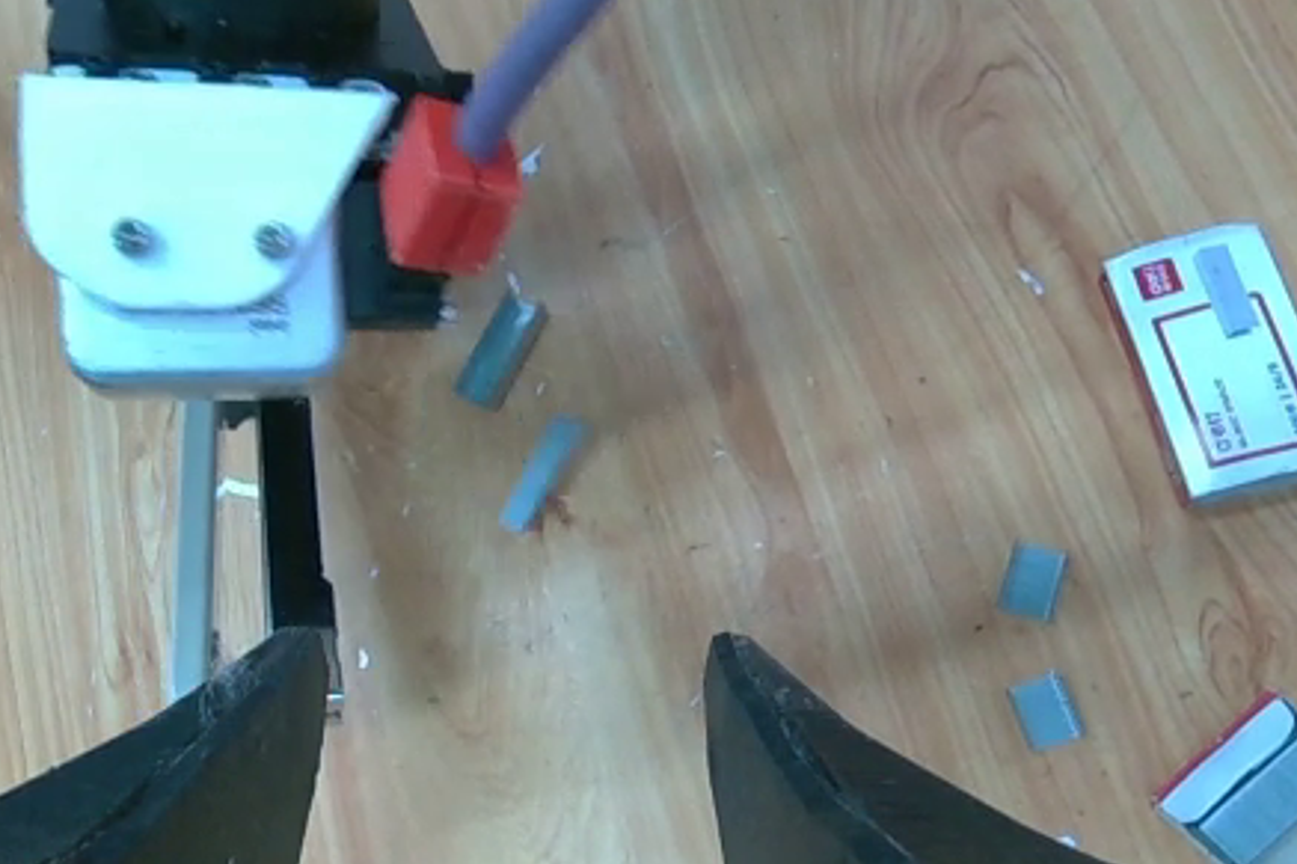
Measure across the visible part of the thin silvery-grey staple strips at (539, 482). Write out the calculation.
Actual span: about 3.7 cm
Endpoints: (514, 529), (574, 420)
Apparent span = sqrt((574 - 514)^2 + (529 - 420)^2) = 124 px
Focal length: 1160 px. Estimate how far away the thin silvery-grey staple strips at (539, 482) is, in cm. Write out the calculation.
Distance from the camera = focal length * actual span / apparent span = 1160 * 3.7 / 124 = 34.6 cm
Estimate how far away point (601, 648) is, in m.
0.324
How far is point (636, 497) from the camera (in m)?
0.334
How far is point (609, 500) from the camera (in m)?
0.336
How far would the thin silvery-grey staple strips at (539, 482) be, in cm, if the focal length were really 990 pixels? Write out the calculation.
Distance from the camera = focal length * actual span / apparent span = 990 * 3.7 / 124 = 29.5 cm
